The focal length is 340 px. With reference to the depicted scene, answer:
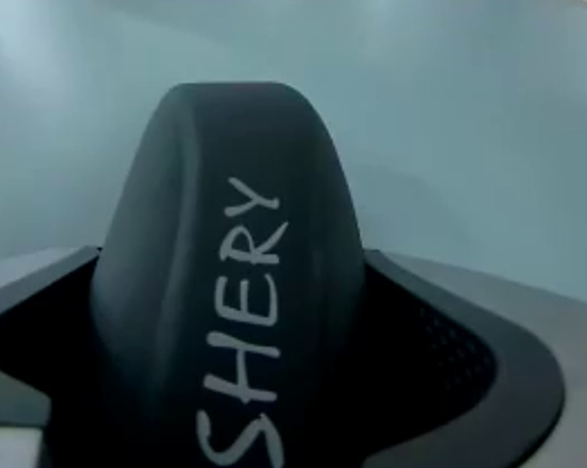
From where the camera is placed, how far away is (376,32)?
10.83 inches

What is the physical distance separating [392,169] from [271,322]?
0.397 feet

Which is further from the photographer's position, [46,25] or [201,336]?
[46,25]

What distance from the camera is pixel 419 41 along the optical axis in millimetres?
265

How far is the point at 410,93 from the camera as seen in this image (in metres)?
0.22

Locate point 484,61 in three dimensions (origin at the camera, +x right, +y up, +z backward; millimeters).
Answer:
(165, 126, -246)

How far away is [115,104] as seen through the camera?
0.703ft

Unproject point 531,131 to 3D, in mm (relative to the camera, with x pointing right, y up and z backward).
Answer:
(156, 52, -200)

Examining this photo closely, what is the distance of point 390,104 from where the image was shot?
215mm

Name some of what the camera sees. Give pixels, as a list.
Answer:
- glasses case (235, 291)

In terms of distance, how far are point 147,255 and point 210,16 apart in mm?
315

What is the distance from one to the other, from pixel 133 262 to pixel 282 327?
46mm

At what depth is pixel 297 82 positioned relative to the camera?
230 millimetres

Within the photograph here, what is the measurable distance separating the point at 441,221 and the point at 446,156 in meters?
0.05

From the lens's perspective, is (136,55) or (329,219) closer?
(329,219)

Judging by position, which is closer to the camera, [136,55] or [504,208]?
[504,208]

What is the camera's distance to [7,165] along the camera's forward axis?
17.6cm

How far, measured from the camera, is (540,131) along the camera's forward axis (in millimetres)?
200
